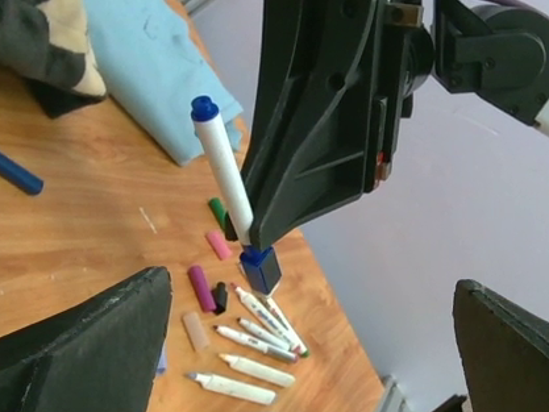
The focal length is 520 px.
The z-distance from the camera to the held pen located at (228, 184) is 19.8 centimetres.
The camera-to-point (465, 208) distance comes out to 77.1 centimetres.
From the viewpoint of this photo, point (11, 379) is 7.5 centimetres away.
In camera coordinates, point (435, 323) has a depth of 78.9 centimetres.
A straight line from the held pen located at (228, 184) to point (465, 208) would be 65.2 centimetres long.
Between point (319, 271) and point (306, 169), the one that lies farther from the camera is point (319, 271).
